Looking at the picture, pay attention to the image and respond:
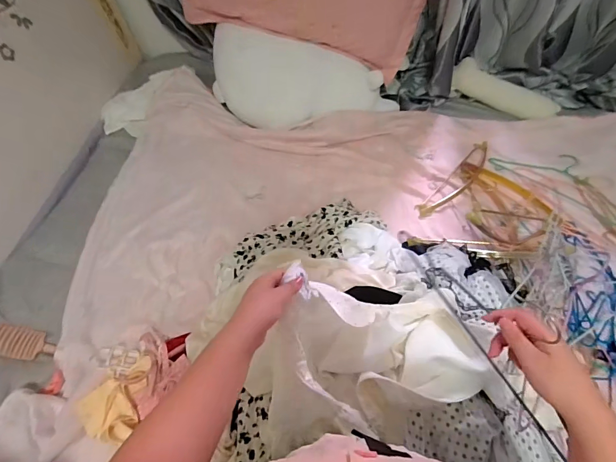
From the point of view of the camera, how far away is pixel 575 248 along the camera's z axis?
38.41 inches

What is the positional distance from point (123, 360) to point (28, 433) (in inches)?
8.47

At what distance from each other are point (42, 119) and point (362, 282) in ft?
3.47

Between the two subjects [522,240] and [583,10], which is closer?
[522,240]

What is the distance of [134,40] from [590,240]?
1641mm

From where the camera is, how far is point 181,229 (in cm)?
110.5

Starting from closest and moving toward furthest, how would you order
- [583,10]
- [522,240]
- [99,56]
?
[522,240]
[583,10]
[99,56]

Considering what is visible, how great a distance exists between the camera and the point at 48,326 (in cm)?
92.9

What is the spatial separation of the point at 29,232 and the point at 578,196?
1584mm

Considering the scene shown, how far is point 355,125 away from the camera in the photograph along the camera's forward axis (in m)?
1.31

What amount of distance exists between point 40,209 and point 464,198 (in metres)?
1.26

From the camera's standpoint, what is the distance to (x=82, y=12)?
119.9 cm

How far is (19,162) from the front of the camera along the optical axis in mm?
1068

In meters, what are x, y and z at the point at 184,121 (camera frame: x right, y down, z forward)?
(-0.413, -0.366, 1.256)

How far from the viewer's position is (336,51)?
1202 mm

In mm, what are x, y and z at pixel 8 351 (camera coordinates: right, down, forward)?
(-706, 283, 885)

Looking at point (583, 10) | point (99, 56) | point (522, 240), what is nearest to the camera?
point (522, 240)

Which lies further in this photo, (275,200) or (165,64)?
(165,64)

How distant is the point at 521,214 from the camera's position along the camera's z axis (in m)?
1.04

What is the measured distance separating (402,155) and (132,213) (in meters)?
0.85

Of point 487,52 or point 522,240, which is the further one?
point 487,52

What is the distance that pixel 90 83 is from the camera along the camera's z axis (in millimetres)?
1260

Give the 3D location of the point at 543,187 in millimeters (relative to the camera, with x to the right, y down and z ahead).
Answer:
(691, -129, 1099)
